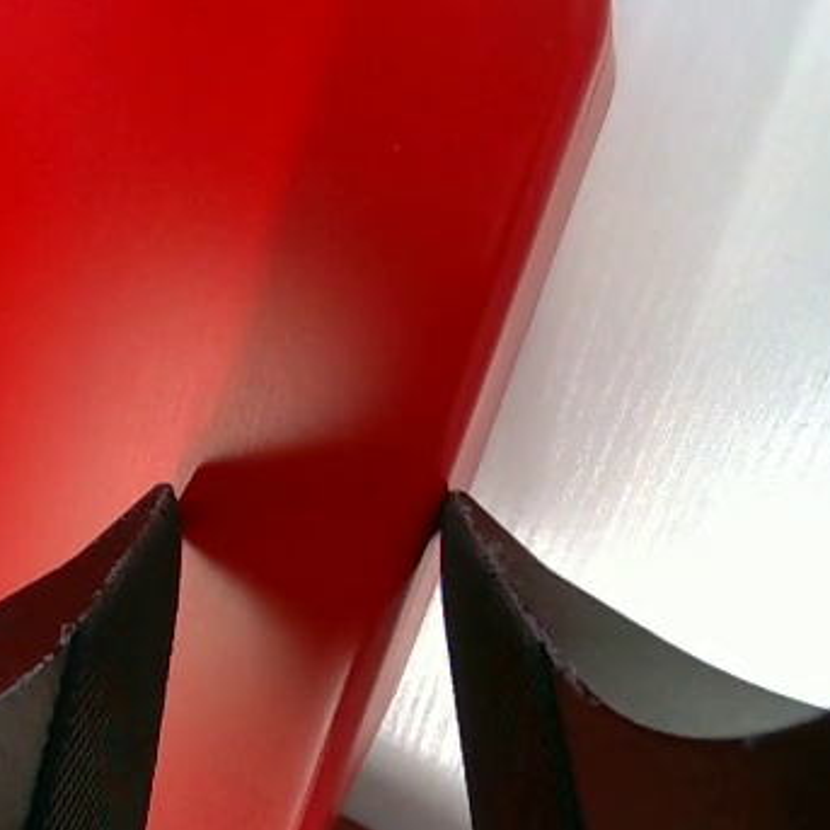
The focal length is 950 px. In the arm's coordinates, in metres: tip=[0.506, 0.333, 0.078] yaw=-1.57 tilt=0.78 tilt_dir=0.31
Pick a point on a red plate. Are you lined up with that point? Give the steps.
Red plate: at (85, 163)
Spot straight below the gripper: (309, 517)
Error right in the picture: about -0.034 m
Error up in the picture: about 0.054 m
Picture right, in the arm's axes = (cos(yaw), sin(yaw)) = (cos(-1.57), sin(-1.57)) = (0.001, -1.000)
Picture up, in the arm's axes = (-sin(yaw), cos(yaw)) = (1.000, 0.001)
Move = error right * picture right + error up * picture up = -0.034 * (0.001, -1.000) + 0.054 * (1.000, 0.001) = (0.054, 0.034) m
New position = tip + move = (0.506, 0.333) + (0.054, 0.034) = (0.560, 0.367) m
Length of the move = sqrt(0.054^2 + 0.034^2) = 0.064 m
Lined up (within 0.02 m)? 0.064 >= 0.02, so no
